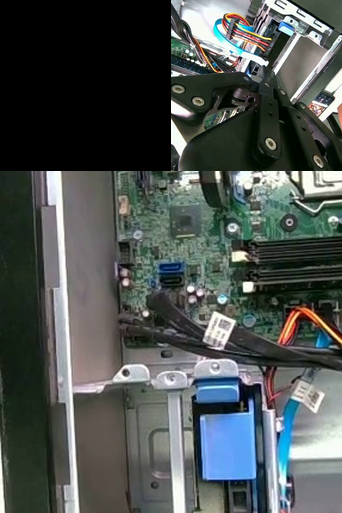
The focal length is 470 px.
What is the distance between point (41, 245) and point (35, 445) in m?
0.076

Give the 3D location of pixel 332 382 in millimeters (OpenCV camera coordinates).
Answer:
(116, 29, 328)

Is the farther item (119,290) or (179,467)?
(119,290)

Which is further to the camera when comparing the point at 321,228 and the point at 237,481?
the point at 321,228

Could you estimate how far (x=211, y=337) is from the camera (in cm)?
25.8

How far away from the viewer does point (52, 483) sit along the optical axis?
18.1 centimetres

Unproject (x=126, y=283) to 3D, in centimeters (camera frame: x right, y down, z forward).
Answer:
(-3.0, -4.0, 33.1)

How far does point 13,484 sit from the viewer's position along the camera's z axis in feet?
0.593

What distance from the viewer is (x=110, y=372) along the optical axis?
314mm

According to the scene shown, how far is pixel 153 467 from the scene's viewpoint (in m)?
0.345

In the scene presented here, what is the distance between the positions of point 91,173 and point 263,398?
0.190 meters

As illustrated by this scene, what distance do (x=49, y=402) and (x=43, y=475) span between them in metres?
0.027

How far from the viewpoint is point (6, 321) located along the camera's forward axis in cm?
18.3

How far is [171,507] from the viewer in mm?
342

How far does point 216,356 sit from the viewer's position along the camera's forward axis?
0.879 feet

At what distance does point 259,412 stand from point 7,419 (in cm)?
9.9

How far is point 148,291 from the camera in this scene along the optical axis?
33.5cm

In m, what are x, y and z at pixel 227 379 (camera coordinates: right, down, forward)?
(0.022, 0.015, 0.185)

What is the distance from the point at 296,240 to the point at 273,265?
0.023 metres

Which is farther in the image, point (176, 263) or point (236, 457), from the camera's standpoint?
point (176, 263)

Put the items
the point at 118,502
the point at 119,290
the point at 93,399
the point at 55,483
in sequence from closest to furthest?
the point at 55,483, the point at 93,399, the point at 118,502, the point at 119,290

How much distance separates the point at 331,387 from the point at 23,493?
0.227 metres

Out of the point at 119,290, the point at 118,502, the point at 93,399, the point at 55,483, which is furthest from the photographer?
the point at 119,290
